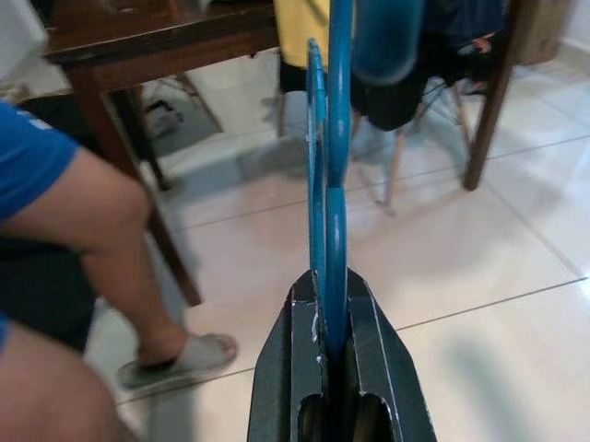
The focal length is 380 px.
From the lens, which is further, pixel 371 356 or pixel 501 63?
pixel 501 63

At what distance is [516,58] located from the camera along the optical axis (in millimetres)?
883

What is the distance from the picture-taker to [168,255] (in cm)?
79.0

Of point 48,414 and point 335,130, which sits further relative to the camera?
point 48,414

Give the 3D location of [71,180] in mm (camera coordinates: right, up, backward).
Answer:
(-290, 50, -481)

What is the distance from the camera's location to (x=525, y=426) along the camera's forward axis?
0.681 metres

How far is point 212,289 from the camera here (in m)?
0.963

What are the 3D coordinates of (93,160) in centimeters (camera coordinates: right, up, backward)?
(-27.8, 8.2, -51.3)

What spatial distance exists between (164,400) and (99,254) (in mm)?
399

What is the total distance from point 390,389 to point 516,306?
94.6 cm

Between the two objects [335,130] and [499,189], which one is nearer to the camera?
[335,130]

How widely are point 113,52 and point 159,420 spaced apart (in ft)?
2.227

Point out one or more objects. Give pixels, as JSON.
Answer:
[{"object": "blue plastic hanger", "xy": [328, 157]}]

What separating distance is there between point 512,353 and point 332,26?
2.932ft

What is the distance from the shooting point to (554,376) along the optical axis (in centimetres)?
73.7

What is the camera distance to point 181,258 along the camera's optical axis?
0.823m

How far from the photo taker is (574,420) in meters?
0.681

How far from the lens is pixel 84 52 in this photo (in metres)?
0.512
